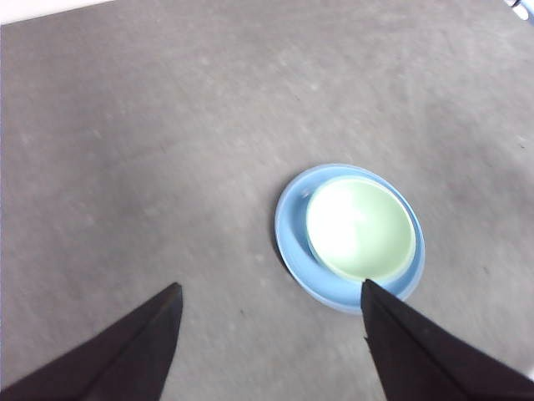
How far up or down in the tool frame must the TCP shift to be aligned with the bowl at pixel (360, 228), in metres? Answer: down: 0.146
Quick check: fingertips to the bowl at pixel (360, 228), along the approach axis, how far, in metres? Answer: 0.368
